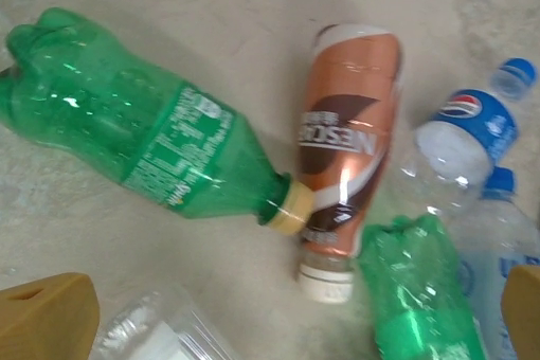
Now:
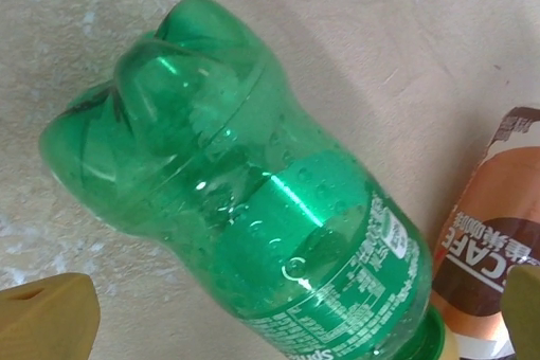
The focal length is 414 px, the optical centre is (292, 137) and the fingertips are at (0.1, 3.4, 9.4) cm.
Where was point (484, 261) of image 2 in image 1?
[314, 133]
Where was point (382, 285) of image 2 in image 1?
[200, 131]
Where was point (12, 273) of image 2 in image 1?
out of view
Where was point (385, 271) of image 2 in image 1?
[201, 124]
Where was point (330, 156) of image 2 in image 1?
[149, 70]
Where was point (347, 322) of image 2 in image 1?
[184, 157]
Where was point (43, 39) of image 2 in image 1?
out of view
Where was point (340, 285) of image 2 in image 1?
[168, 132]
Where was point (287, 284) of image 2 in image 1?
[136, 139]
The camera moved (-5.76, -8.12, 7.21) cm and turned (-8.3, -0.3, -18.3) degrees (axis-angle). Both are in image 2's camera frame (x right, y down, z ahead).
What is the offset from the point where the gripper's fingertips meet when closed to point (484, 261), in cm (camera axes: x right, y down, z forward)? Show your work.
Match in image 1: (314, 133)
Lens distortion: small
Without the rotation = (314, 133) rotated by (8.3, 0.3, 18.3) degrees = (326, 81)
Shift in y = 81 − 261 = -180 px
Pixels from centre = 81 − 137 = -56 px
Depth = (focal length × move down − pixels from centre × move ahead) ÷ shift = (414 × (-8.12) − (-56) × 7.21) ÷ (-180) = (-3361.68 − (-403.76)) ÷ (-180) = -2957.92 ÷ (-180) = 16.4 cm
Right of the camera = (x − centre x) × depth ÷ focal length = (484 − 292) × 16.4 ÷ 414 = 7.6 cm
Down from the camera = (y − centre y) × depth ÷ focal length = (261 − 137) × 16.4 ÷ 414 = 4.9 cm
From the fingertips = (right, down, depth) − fingertips = (7.6, 4.9, 16.4) − (0.1, 3.4, 9.4) = (7.5, 1.5, 7.0) cm
Would closing now pinch that exact spot? no
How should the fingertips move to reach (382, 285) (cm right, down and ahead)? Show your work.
Match in image 1: (200, 131)
Lens distortion: small
Without the rotation = (200, 131) rotated by (8.3, 0.3, 18.3) degrees = (217, 43)
Shift in y = 43 − 285 = -242 px
Pixels from centre = 43 − 137 = -94 px
Depth = (focal length × move down − pixels from centre × move ahead) ÷ shift = (414 × (-8.12) − (-94) × 7.21) ÷ (-242) = (-3361.68 − (-677.74)) ÷ (-242) = -2683.94 ÷ (-242) = 11.1 cm
Right of the camera = (x − centre x) × depth ÷ focal length = (382 − 292) × 11.1 ÷ 414 = 2.4 cm
Down from the camera = (y − centre y) × depth ÷ focal length = (285 − 137) × 11.1 ÷ 414 = 4.0 cm
From the fingertips = (right, down, depth) − fingertips = (2.4, 4.0, 11.1) − (0.1, 3.4, 9.4) = (2.3, 0.6, 1.7) cm
Would closing now pinch that exact spot? maybe
